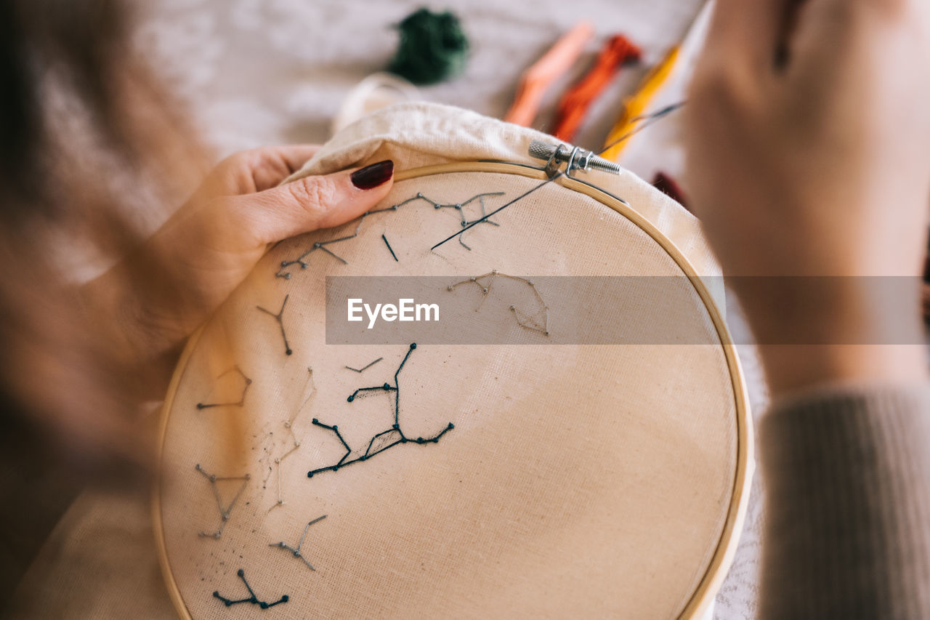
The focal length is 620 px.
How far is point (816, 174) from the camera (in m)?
0.138
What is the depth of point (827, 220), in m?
0.141
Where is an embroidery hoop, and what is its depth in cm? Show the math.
Position in the image: (710, 307)
Edge pixels: (166, 404), (738, 376)
Apparent span = √((738 - 166)² + (404 - 376)²) = 573 px
Real span ≈ 18.5 cm
Distance = focal length × real span / apparent span = 620 × 18.5 / 573 = 20.0 cm
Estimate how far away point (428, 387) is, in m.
0.221
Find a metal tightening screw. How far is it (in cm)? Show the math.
Position in the image: (568, 153)
Edge pixels: (529, 146), (622, 169)
Apparent span = √((622 - 529)² + (169 - 146)²) = 96 px
Real span ≈ 3.6 cm
Distance = focal length × real span / apparent span = 620 × 3.6 / 96 = 23.2 cm
